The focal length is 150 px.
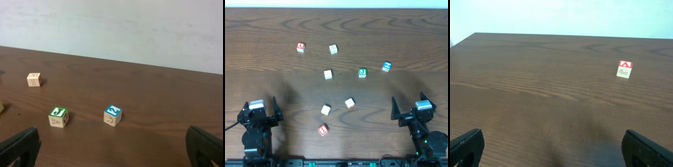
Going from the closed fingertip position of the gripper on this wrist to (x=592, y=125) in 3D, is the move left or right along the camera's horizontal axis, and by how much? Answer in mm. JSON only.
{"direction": "right", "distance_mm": 63}

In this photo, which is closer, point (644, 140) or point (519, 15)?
point (644, 140)

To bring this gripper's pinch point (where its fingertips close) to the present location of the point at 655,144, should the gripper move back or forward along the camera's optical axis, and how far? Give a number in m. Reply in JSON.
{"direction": "back", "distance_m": 0.019}

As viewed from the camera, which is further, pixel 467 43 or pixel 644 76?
pixel 467 43

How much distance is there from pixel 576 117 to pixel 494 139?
154 mm

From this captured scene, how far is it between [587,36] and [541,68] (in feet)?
0.863

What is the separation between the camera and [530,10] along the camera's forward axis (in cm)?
61.2

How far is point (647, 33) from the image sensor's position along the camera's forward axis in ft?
1.904

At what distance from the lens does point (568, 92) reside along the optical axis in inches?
13.66

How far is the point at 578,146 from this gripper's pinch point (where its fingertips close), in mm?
172

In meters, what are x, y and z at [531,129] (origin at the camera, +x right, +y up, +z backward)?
(-0.056, -0.084, -0.273)

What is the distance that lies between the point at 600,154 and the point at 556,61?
28.6cm

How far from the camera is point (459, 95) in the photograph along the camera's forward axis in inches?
13.58

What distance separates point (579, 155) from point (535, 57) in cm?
32.6

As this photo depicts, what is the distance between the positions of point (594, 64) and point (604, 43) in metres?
0.144

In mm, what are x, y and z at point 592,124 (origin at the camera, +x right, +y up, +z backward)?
(56, -74, -281)

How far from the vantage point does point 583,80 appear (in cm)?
37.9

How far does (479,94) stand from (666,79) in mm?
447

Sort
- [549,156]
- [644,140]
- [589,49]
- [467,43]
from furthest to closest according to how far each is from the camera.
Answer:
[467,43] > [589,49] > [549,156] > [644,140]

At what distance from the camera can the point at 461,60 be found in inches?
18.60

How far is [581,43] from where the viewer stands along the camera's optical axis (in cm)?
54.0

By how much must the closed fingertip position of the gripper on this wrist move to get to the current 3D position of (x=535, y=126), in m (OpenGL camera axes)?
(-0.041, -0.047, -0.182)

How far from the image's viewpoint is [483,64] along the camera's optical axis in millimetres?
451

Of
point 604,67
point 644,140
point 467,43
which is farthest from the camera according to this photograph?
point 467,43

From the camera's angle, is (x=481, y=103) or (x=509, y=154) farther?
(x=481, y=103)

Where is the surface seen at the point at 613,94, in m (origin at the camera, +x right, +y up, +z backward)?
(0.114, -0.025, -0.339)

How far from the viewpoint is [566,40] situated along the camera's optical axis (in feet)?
1.845
